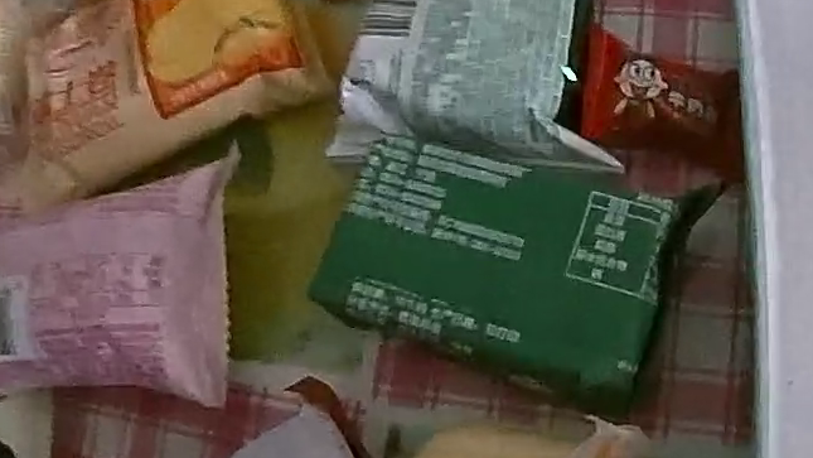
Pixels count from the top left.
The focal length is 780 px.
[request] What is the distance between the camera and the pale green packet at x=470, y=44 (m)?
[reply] 0.167 meters
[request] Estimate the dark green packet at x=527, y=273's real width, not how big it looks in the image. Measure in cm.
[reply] 4.1 centimeters
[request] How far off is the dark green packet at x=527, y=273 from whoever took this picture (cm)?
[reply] 15.2 centimeters
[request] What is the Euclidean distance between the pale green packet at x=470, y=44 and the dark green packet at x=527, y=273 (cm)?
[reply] 5.4 centimeters
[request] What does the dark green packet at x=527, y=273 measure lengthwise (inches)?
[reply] 2.7 inches
